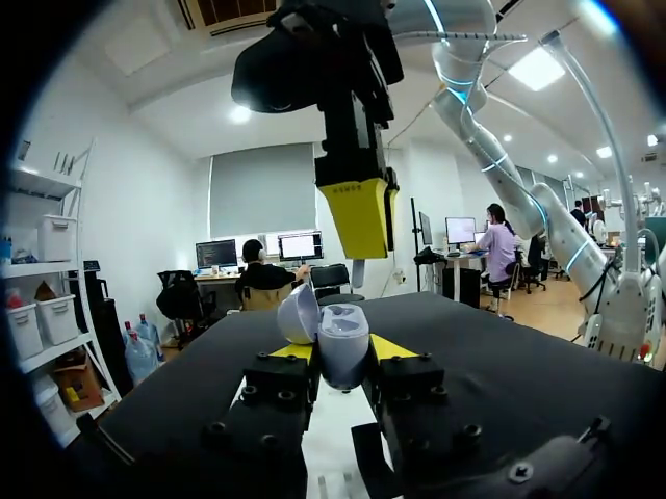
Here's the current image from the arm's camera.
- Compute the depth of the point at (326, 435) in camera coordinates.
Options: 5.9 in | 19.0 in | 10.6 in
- 5.9 in
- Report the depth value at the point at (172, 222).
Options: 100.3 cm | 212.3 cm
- 212.3 cm
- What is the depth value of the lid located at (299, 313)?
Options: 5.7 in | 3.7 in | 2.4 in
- 3.7 in
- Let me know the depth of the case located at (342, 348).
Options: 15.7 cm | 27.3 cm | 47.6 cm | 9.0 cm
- 9.0 cm
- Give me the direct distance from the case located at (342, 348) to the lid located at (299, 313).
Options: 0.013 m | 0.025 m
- 0.025 m
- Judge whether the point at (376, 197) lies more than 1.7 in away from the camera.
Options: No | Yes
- Yes
